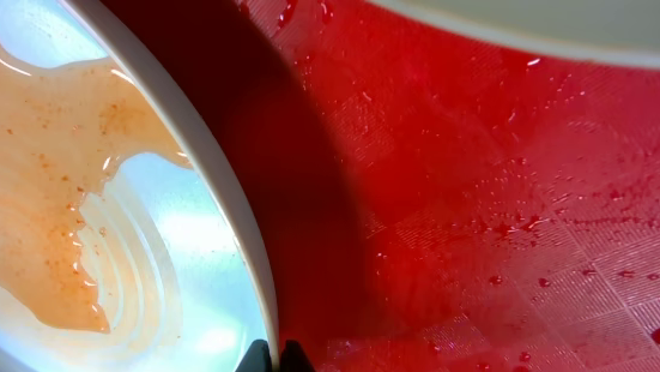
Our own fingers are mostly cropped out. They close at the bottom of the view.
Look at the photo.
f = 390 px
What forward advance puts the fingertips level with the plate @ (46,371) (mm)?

It's 36 mm.

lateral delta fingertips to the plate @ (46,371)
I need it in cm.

Roughly 8.7 cm left for the plate @ (46,371).

